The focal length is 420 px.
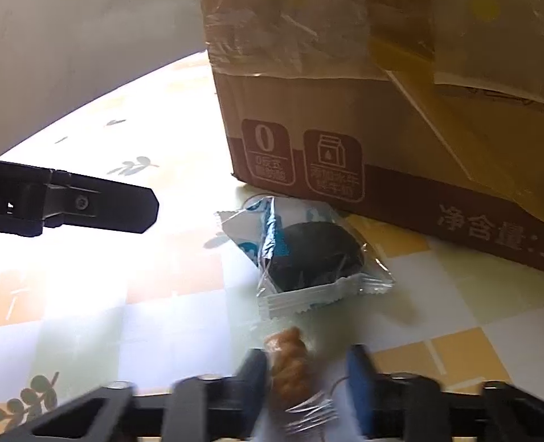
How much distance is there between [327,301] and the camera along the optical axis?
194 mm

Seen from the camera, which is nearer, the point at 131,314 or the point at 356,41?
the point at 356,41

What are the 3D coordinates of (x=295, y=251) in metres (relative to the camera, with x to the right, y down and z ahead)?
(0.011, 0.014, 0.198)

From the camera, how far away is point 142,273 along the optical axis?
0.794 feet

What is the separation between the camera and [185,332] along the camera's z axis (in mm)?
201

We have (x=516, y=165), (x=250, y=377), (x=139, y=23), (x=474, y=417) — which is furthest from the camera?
(x=139, y=23)

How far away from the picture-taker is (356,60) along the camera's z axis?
0.188 meters

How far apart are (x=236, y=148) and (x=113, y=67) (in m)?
1.018

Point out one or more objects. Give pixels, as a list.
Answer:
- clear wrapper (290, 372)

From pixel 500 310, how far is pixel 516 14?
5.29 inches

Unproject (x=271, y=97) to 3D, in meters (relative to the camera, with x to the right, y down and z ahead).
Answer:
(-0.001, -0.070, 0.234)

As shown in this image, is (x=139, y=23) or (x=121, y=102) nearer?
(x=121, y=102)

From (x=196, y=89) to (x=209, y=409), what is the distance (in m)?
0.452

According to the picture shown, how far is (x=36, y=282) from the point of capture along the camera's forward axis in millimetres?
253

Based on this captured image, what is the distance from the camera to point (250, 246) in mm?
213

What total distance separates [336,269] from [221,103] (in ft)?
0.434

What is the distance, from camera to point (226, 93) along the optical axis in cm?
25.3

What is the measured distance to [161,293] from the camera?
226mm
